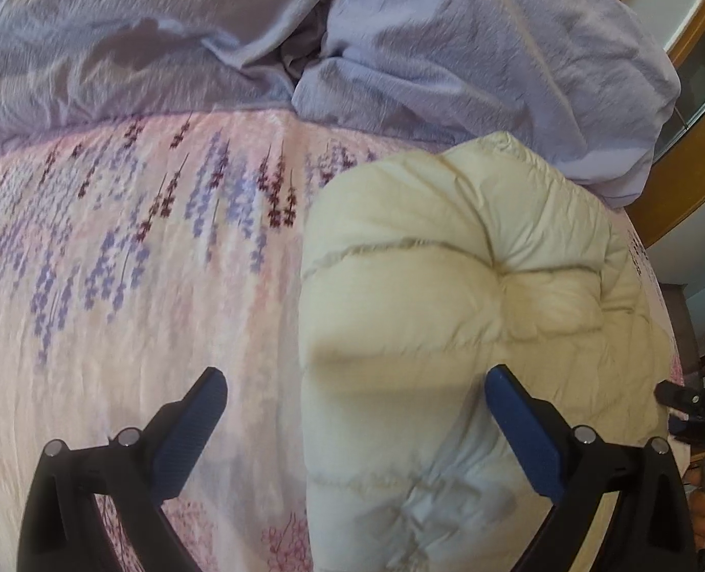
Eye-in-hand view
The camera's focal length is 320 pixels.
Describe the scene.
A puffy, quilted cream item lies on a bed with a pink and purple floral sheet. Rumpled lilac bedding is bunched up behind it. Dark gripper fingers with blue pads reach in from the bottom of the view.

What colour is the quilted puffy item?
Pale cream

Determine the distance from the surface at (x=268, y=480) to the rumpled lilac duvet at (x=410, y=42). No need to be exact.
About 336 mm, straight-line.

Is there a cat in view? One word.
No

